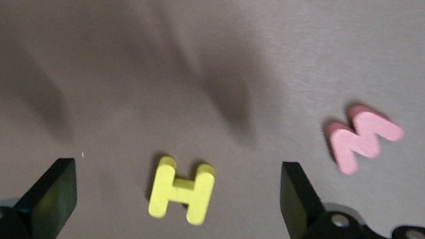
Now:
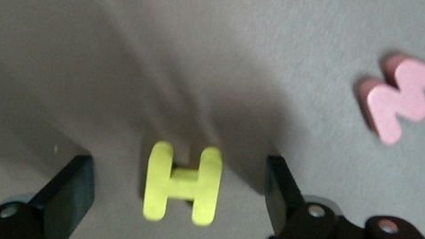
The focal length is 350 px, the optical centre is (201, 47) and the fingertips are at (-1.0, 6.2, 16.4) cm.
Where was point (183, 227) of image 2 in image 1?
[179, 225]
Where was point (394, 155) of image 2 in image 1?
[351, 183]
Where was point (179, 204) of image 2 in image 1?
[177, 206]
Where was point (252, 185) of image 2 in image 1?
[237, 197]
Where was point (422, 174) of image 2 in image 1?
[372, 200]
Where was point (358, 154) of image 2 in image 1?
[322, 179]
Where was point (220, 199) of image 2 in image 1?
[210, 205]
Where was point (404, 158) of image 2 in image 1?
[359, 186]
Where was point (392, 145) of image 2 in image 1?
[349, 175]
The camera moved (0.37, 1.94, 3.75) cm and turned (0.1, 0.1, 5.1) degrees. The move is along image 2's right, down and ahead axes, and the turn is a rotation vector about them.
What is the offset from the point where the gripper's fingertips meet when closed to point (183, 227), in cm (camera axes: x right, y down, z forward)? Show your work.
Same point in image 1: (179, 225)
Lens distortion: small
Corrected for the turn = (179, 225) rotated by (-0.1, -0.1, -5.1) degrees = (194, 227)
Disparity in x = 194 - 183 = 11 px
Pixels from centre = 194 - 201 = -7 px
Depth = (focal length * move right - pixels from centre * move ahead) / disparity = (350 * 0.37 - (-7) * 3.75) / 11 = (129.5 - (-26.25)) / 11 = 155.75 / 11 = 14.2 cm
Right of the camera = (x - centre x) * depth / focal length = (183 - 201) * 14.2 / 350 = -0.7 cm
Down from the camera = (y - centre y) * depth / focal length = (227 - 47) * 14.2 / 350 = 7.3 cm
Offset = (right, down, depth) - fingertips = (-0.7, 7.3, 14.2) - (-1.0, 6.2, 16.4) = (0.3, 1.1, -2.2) cm
Between the fingers? yes
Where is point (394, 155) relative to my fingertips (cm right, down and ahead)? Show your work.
Same point in image 1: (351, 183)
Lens distortion: small
Corrected for the turn = (351, 183) rotated by (-0.1, -0.1, -5.1) degrees = (362, 170)
Disparity in x = 362 - 394 = -32 px
Pixels from centre = 362 - 201 = 161 px
Depth = (focal length * move right - pixels from centre * move ahead) / disparity = (350 * 0.37 - 161 * 3.75) / (-32) = (129.5 - 603.75) / (-32) = -474.25 / (-32) = 14.8 cm
Right of the camera ~ 8.3 cm
Down from the camera ~ 4.7 cm
Offset = (right, down, depth) - fingertips = (8.3, 4.7, 14.8) - (-1.0, 6.2, 16.4) = (9.3, -1.5, -1.6) cm
Between the fingers? no
